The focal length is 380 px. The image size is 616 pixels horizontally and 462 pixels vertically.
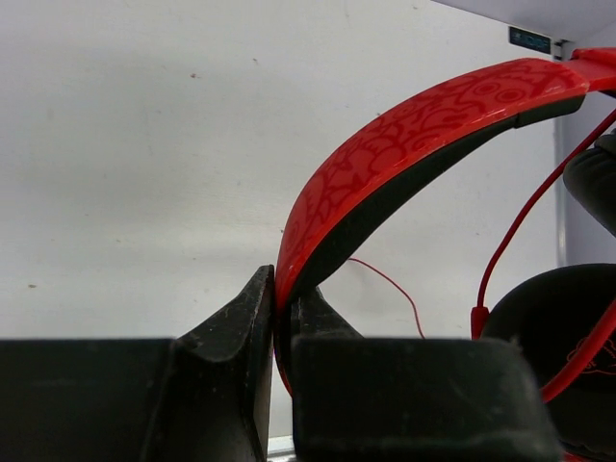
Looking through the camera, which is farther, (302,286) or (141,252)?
(141,252)

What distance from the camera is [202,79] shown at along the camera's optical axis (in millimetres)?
513

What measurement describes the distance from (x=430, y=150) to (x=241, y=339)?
2.34 inches

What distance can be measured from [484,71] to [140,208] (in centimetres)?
46.1

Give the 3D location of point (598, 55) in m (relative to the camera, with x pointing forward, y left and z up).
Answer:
(0.089, -0.071, 0.043)

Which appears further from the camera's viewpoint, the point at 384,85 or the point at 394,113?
the point at 384,85

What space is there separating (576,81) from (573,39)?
904 millimetres

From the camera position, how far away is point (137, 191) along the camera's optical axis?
48.0cm

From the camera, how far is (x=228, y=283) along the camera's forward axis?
51.2cm

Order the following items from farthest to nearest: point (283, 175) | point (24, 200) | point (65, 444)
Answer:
point (283, 175)
point (24, 200)
point (65, 444)

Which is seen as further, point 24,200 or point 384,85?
point 384,85

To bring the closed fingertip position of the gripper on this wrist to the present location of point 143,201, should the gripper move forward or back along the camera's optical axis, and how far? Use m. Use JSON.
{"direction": "forward", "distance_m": 0.333}

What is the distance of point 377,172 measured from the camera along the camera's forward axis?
0.091 m

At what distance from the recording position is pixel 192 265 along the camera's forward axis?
498 millimetres

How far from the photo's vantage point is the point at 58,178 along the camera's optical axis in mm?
452

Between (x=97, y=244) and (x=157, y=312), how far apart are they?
0.111 m

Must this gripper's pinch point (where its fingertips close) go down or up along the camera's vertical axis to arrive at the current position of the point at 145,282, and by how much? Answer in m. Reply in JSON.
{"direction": "down", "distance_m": 0.044}

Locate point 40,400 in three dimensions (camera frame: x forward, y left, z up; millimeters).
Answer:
(31, 22, -14)

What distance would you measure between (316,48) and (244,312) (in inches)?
22.09

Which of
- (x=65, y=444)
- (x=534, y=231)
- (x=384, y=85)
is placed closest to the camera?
(x=65, y=444)

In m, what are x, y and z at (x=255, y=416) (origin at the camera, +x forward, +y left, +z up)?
(0.078, 0.009, -0.038)

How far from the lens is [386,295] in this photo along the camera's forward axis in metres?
0.588

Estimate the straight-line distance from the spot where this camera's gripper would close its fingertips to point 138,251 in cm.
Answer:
38.4

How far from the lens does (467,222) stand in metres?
0.645

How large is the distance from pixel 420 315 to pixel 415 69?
0.404m

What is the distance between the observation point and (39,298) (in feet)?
1.444

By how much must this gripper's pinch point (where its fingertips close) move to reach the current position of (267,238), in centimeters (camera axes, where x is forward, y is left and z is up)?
(38.2, 4.2, 1.2)
